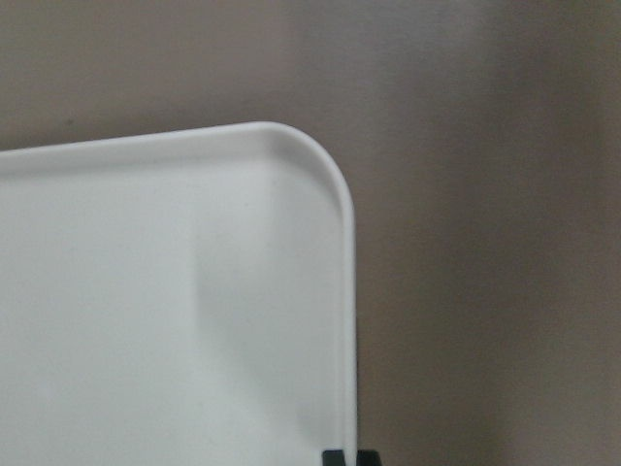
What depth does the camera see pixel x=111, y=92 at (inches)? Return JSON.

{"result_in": 8.5}

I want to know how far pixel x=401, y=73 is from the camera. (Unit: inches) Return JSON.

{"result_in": 7.6}

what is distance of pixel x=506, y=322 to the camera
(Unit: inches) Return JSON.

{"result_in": 7.4}

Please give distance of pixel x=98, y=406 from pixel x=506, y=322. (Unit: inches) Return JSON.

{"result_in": 7.4}

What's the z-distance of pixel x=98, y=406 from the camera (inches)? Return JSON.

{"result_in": 8.2}

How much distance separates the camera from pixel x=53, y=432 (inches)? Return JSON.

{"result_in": 8.4}

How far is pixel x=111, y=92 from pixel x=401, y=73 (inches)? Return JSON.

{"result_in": 5.4}

